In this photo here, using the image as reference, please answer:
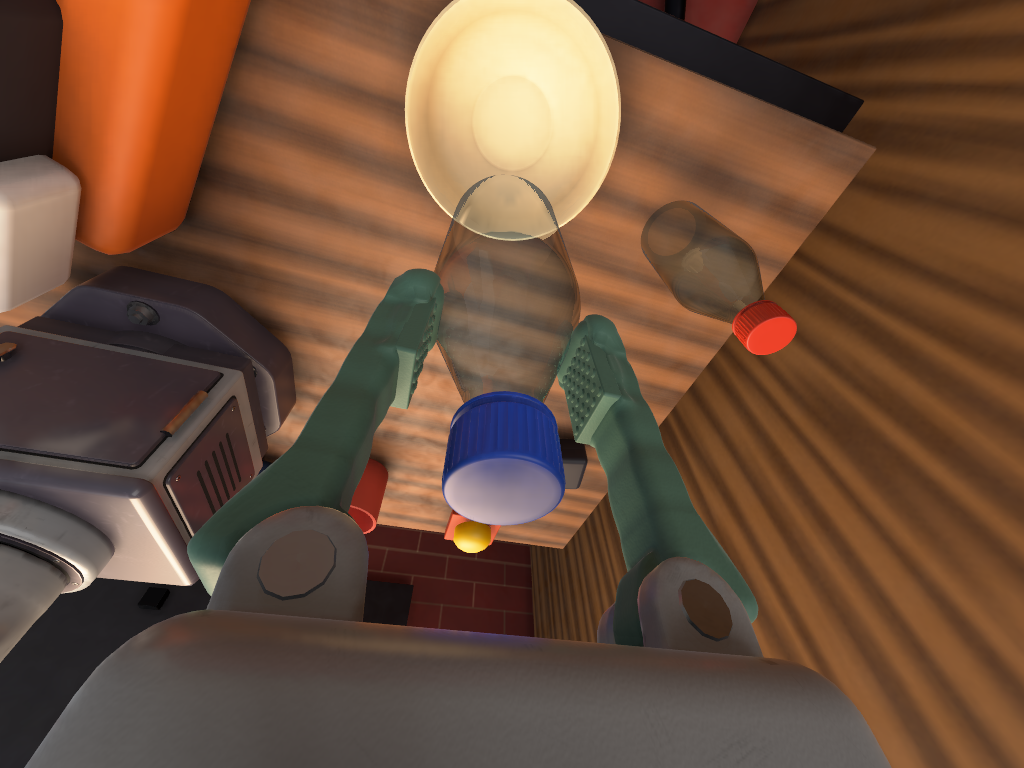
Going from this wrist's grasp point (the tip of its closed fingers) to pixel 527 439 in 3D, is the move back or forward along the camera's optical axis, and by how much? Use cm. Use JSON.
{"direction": "back", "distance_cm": 5.5}

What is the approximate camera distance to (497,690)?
37 mm

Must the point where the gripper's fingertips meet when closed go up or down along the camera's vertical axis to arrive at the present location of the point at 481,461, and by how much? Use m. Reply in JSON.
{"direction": "down", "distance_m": 0.034}

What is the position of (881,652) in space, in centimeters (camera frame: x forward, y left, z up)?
(38.7, -37.9, -27.6)

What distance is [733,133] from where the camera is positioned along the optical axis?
30.9 centimetres

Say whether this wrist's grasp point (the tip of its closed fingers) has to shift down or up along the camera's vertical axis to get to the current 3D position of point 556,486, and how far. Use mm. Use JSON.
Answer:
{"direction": "down", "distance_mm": 41}

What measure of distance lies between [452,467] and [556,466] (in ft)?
0.072

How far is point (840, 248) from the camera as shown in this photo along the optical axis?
520 mm

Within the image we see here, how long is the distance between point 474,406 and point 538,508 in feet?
0.093

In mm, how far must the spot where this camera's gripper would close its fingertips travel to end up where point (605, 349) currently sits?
36

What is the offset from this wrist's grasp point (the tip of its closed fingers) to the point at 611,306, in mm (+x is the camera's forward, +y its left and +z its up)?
(276, -111, 66)

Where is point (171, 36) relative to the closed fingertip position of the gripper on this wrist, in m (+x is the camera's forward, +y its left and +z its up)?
(0.076, 0.188, 0.176)

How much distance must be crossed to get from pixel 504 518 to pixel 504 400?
0.093ft

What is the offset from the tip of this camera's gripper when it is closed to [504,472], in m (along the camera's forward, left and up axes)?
(-0.055, -0.001, -0.037)

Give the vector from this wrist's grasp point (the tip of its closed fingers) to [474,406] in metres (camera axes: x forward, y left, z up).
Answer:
(-0.043, 0.007, -0.024)

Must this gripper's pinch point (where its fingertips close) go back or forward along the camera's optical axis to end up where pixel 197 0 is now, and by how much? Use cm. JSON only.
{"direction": "forward", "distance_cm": 7.5}

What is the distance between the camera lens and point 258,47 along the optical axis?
0.895 feet

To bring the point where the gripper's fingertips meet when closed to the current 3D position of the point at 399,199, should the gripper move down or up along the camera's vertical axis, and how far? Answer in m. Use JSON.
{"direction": "up", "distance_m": 0.148}

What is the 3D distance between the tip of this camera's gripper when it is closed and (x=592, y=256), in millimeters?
276

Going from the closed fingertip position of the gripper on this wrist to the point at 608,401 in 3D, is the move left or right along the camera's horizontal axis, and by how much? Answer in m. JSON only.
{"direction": "right", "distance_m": 0.030}
